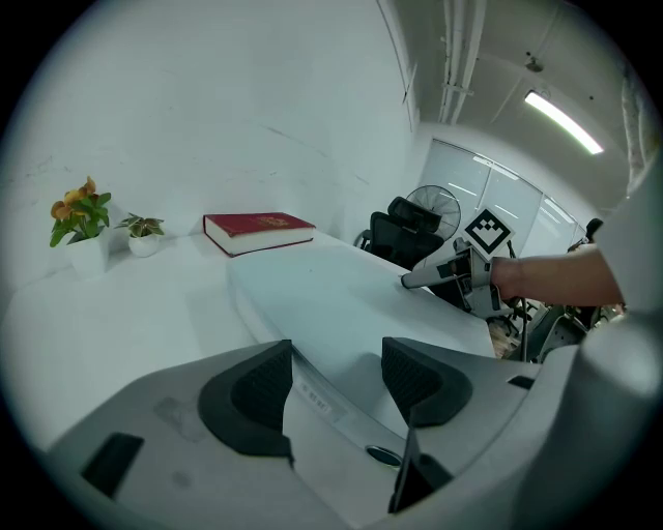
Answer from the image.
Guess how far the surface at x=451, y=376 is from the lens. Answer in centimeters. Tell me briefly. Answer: The depth of the surface at x=451, y=376 is 4.2 cm.
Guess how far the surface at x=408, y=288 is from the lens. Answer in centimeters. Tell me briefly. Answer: The depth of the surface at x=408, y=288 is 22.2 cm.
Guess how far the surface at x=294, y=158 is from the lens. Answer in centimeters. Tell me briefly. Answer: The depth of the surface at x=294, y=158 is 49.3 cm.
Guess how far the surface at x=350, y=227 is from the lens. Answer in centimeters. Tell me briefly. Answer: The depth of the surface at x=350, y=227 is 125.0 cm.
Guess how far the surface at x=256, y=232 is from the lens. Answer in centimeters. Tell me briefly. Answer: The depth of the surface at x=256, y=232 is 31.3 cm.
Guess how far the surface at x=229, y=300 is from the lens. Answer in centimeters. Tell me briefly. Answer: The depth of the surface at x=229, y=300 is 19.2 cm.
